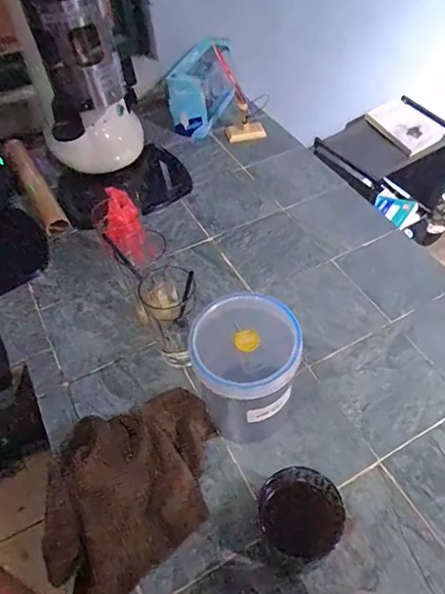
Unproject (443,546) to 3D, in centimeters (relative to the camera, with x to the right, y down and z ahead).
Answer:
(23.8, 26.9, 47.5)

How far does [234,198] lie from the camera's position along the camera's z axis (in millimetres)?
884

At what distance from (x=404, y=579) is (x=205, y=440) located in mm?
261

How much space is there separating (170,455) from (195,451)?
0.102 feet

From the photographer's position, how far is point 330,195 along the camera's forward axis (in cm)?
88.7

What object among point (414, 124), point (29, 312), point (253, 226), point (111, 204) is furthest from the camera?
point (414, 124)

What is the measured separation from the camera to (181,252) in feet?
2.652

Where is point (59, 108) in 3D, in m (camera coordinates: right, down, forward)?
(-0.298, -0.346, 0.850)

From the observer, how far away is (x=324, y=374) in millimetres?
618

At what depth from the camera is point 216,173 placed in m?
0.948

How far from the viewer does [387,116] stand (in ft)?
4.972

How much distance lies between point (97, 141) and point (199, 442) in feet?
2.069

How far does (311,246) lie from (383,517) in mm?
449

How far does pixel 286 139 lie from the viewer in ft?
3.243

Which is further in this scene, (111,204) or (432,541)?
(111,204)

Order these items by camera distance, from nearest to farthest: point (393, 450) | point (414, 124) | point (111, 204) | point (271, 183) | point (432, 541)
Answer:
point (432, 541), point (393, 450), point (111, 204), point (271, 183), point (414, 124)

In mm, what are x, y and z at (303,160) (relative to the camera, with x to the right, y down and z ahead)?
(168, -281, 930)

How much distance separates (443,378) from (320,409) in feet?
0.591

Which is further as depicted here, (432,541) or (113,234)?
(113,234)

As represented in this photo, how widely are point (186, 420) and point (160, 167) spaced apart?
2.052 ft

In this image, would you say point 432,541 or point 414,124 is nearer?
point 432,541

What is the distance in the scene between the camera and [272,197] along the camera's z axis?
88.1 centimetres

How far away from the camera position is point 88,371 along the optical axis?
66.0cm
